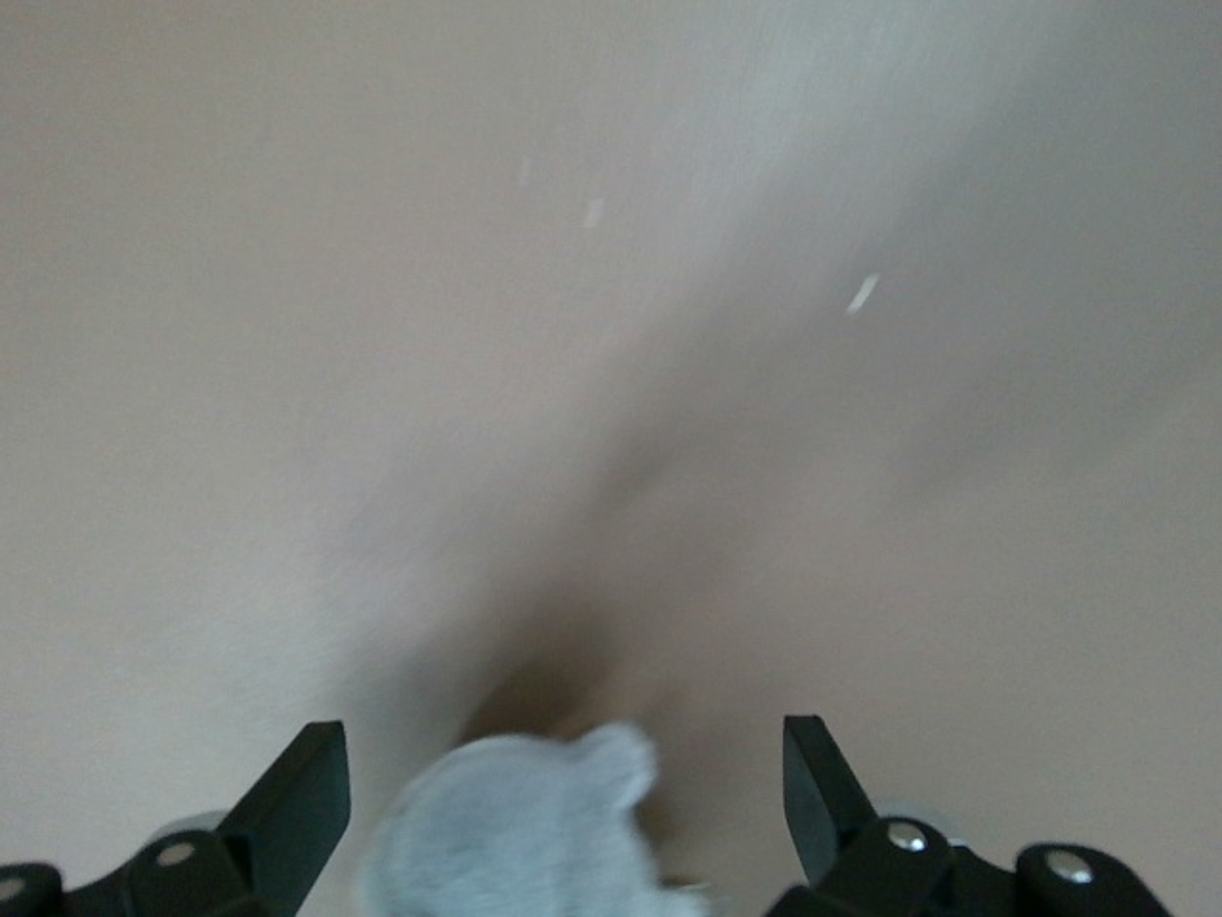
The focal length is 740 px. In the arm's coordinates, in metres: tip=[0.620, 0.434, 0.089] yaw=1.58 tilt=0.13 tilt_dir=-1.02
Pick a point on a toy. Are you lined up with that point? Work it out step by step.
Toy: at (514, 826)
Where the gripper would land: (610, 587)
Error right in the image: about -0.020 m
Error up in the image: about -0.047 m
Image right, in the arm's axes = (cos(yaw), sin(yaw)) = (cos(1.58), sin(1.58)) = (-0.009, 1.000)
Image up, in the arm's axes = (-sin(yaw), cos(yaw)) = (-1.000, -0.009)
Move = error right * image right + error up * image up = -0.020 * (-0.009, 1.000) + (-0.047) * (-1.000, -0.009) = (0.047, -0.020) m
New position = tip + move = (0.620, 0.434) + (0.047, -0.020) = (0.667, 0.414) m
Distance to move = sqrt(0.047^2 + (-0.020)^2) = 0.051 m
Lined up (within 0.02 m)? 0.051 >= 0.02, so no
